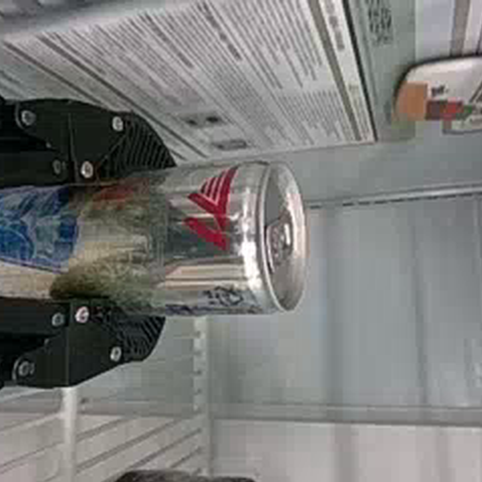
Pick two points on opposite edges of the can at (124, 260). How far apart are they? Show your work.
Physical size ~ 4.0 cm
Opposite edges: (122, 180), (126, 309)
Size in the image = sqrt((126 - 122)**2 + (309 - 180)**2) = 129 px
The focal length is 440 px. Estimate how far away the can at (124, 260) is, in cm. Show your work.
Distance = focal length * physical size / size in the image = 440 * 4.0 / 129 = 13.6 cm
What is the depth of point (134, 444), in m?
0.31
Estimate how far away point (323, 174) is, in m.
0.30
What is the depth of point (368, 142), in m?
0.25
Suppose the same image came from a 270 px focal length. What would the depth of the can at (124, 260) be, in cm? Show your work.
Distance = focal length * physical size / size in the image = 270 * 4.0 / 129 = 8.4 cm
